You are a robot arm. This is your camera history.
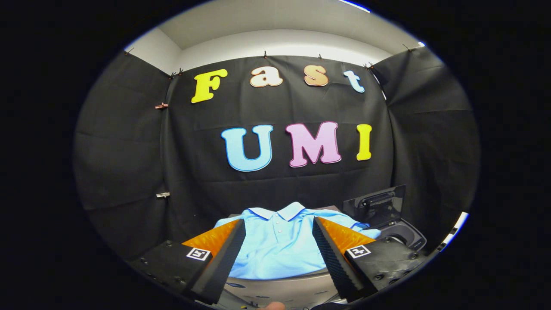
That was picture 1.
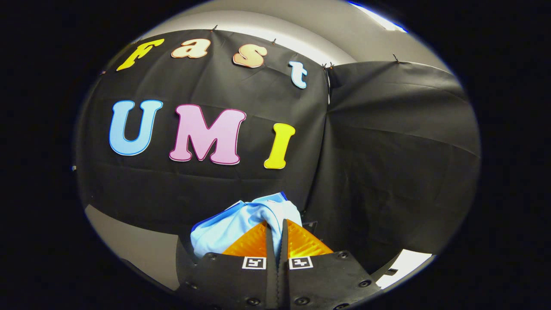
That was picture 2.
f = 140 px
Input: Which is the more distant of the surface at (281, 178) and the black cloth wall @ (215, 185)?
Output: The more distant is the surface at (281, 178).
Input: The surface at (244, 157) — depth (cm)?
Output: It's about 71.9 centimetres away.
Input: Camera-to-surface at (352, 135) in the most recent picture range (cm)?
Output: Around 80.5 centimetres.
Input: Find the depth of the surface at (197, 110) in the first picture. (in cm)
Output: Looks like 79.7 centimetres.
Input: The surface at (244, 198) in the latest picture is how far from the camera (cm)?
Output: Approximately 74.9 centimetres.
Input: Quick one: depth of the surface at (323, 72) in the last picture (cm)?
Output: Depth: 91.2 centimetres.
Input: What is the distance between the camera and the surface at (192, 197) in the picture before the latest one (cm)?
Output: The surface at (192, 197) in the picture before the latest one sits about 82.4 centimetres away.
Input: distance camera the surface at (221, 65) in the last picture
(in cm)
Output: 54.4 centimetres from the camera.
